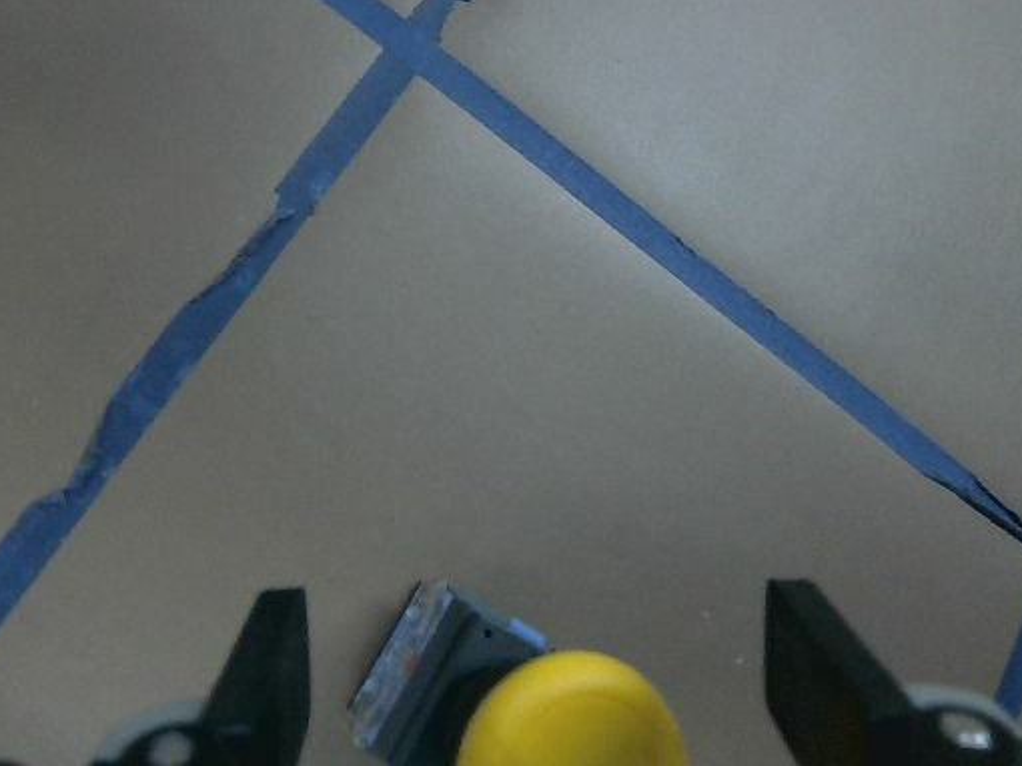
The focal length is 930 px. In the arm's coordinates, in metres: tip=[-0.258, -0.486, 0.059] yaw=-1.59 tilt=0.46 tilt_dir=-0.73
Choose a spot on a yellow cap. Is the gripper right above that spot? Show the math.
Yellow cap: pixel (568, 706)
Where the gripper would land: (454, 597)
Offset right in the picture ≈ 0.001 m
Offset up in the picture ≈ -0.012 m
Picture right, in the arm's axes = (cos(yaw), sin(yaw)) = (cos(-1.59), sin(-1.59)) = (-0.019, -1.000)
Picture up, in the arm's axes = (-sin(yaw), cos(yaw)) = (1.000, -0.019)
Move = offset right × picture right + offset up × picture up = 0.001 × (-0.019, -1.000) + (-0.012) × (1.000, -0.019) = (-0.012, -0.001) m
New position = tip + move = (-0.258, -0.486) + (-0.012, -0.001) = (-0.270, -0.487) m
Distance to move = √((-0.012)² + (-0.001)²) = 0.012 m
Lined up (within 0.02 m)? 0.012 < 0.02, so yes
